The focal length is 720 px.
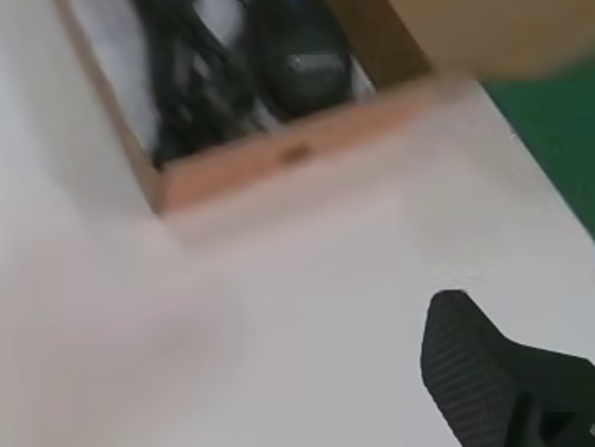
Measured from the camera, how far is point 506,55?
44.8cm

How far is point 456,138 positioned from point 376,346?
0.156 meters

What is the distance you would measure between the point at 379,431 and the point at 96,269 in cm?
18.8

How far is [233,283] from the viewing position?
43.4 centimetres

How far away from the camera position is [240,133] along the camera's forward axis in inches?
17.66

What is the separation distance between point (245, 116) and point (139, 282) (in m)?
0.122

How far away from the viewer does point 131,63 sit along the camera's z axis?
46.6cm

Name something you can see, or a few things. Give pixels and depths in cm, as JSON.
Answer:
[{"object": "shallow brown cardboard box", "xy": [248, 168], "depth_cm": 43.2}]

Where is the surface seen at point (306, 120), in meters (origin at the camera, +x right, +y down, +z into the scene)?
(0.003, -0.061, 0.444)

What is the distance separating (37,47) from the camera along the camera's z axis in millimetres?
453

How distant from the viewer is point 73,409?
14.91 inches

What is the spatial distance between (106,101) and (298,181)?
0.131m

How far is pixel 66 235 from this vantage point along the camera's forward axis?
41.6cm

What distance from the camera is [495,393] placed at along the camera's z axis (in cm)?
12.5

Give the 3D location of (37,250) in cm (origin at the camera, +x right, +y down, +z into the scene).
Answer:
(-15.4, 1.5, 40.7)
